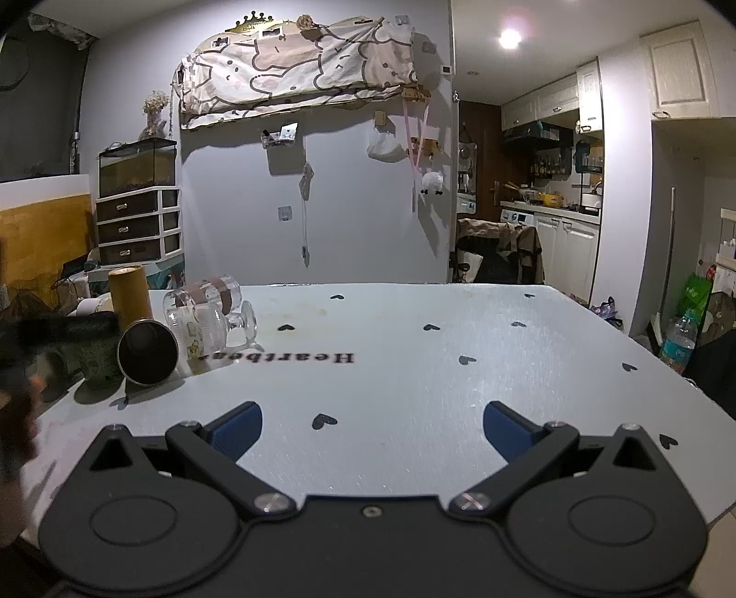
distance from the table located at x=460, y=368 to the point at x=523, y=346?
~0.127 m
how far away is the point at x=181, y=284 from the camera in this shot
~1.283 m
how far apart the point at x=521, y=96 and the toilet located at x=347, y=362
not in frame
